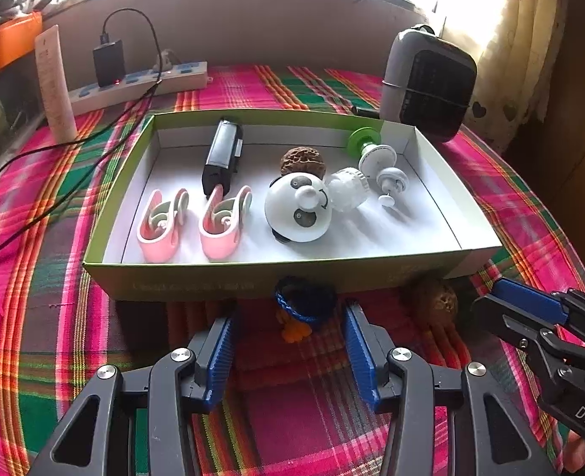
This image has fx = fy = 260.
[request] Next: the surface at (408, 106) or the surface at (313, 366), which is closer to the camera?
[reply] The surface at (313, 366)
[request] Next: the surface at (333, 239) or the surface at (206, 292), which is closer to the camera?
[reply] The surface at (206, 292)
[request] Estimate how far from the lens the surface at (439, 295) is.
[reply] 0.119 m
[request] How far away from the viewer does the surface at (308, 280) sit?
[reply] 0.118 m
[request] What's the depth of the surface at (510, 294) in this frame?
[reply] 0.120 m
